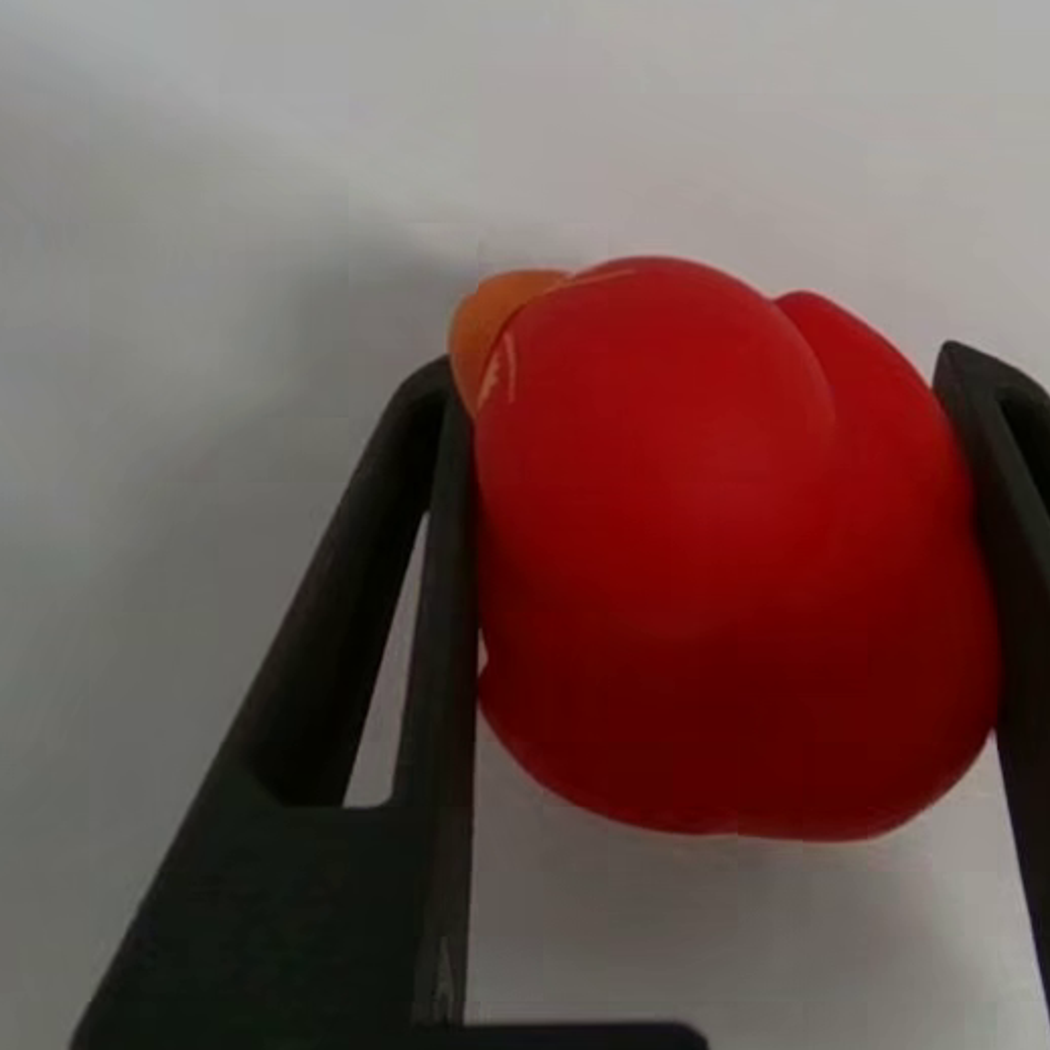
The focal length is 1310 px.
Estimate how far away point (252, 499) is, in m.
0.145
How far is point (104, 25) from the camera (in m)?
0.157
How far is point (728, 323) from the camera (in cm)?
9.7
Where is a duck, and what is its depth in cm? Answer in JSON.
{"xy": [728, 554], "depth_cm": 9.3}
